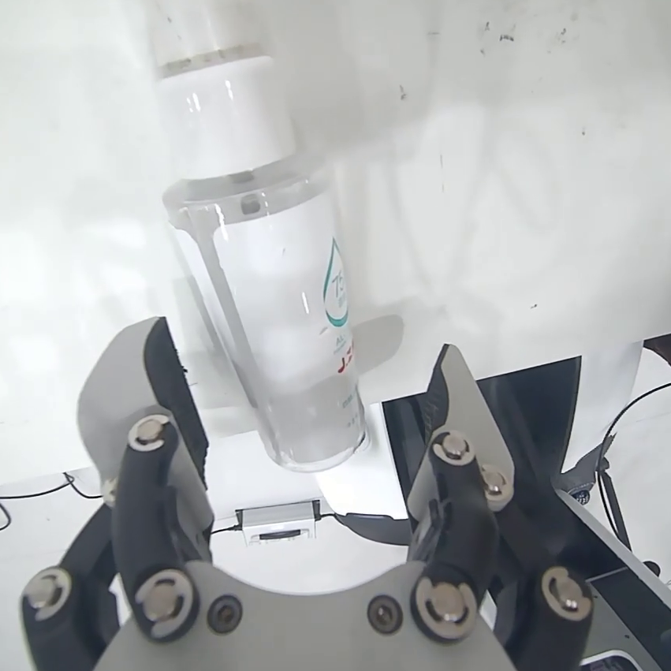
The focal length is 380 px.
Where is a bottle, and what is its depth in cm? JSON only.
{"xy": [248, 207], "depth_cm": 7.8}
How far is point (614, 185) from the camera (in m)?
0.12
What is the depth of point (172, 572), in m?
0.06
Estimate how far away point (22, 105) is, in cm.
8.9
